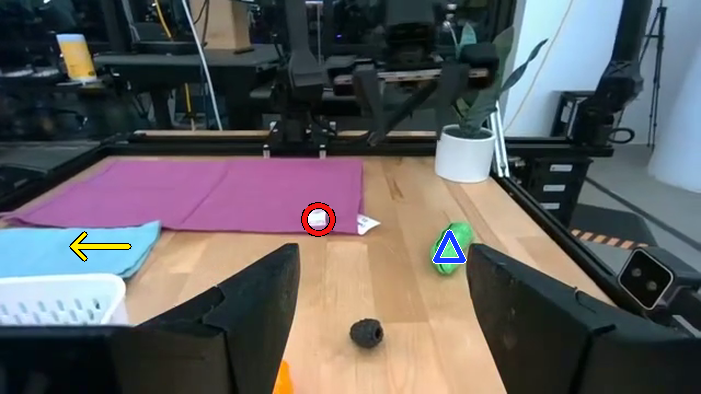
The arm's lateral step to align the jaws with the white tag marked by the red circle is 57 mm left.
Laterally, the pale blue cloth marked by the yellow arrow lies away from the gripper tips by 336 mm left.
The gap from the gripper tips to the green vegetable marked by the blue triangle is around 287 mm.
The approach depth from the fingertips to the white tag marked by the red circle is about 321 mm.
